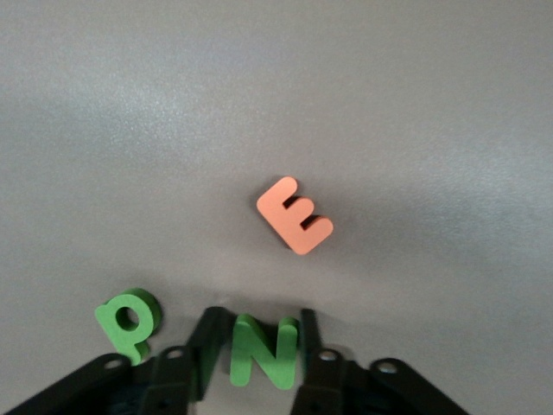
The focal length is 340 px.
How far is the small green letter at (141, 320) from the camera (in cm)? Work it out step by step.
Physical span ≈ 2.6 cm
Edges: (111, 340), (160, 308)
Span in the image = √((160 - 111)² + (340 - 308)²) = 59 px
Depth = focal length × physical span / span in the image = 340 × 2.6 / 59 = 15.0 cm
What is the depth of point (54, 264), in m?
0.156
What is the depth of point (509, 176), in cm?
14.7
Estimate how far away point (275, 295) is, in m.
0.156
